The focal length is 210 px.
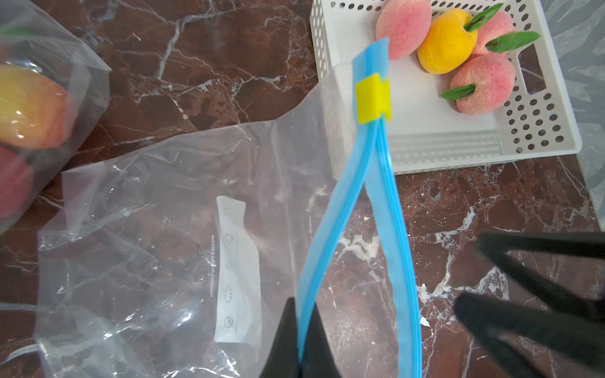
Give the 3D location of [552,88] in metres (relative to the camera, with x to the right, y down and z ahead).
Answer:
(0.354, -0.131, 0.298)

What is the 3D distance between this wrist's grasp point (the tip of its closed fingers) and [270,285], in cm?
16.9

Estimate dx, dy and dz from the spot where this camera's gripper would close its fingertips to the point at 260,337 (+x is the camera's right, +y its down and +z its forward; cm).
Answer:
(-4.6, 10.8, 14.5)

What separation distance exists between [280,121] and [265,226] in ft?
0.432

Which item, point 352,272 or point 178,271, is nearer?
point 178,271

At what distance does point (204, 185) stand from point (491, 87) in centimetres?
40.3

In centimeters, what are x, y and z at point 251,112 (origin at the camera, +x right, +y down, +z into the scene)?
(-6.6, -9.2, 27.9)

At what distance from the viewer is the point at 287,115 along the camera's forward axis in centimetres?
28.9

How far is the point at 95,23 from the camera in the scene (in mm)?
257

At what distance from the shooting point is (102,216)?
0.744 feet

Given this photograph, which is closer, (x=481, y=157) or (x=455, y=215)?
(x=455, y=215)

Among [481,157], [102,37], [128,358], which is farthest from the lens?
[481,157]

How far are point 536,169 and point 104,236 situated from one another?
64.3 cm

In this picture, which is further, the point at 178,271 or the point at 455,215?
the point at 455,215

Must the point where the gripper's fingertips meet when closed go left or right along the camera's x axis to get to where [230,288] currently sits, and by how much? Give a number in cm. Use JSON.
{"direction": "left", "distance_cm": 8.1}

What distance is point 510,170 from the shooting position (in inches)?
14.05

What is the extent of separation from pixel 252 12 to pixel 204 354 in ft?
1.342

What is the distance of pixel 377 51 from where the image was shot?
7.3 centimetres

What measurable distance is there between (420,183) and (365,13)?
0.256 metres

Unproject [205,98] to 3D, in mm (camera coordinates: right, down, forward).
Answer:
(-122, -106, 269)

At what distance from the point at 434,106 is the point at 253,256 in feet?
1.136

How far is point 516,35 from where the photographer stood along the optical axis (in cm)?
29.4

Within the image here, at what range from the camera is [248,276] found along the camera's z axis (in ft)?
0.811

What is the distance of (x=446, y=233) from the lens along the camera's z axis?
31.2 cm

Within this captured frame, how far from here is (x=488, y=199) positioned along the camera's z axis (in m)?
0.338

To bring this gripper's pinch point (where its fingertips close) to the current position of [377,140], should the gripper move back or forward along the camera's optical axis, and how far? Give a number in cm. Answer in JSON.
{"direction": "back", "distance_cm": 1.9}

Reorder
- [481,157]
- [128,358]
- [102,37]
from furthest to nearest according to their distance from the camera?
1. [481,157]
2. [102,37]
3. [128,358]
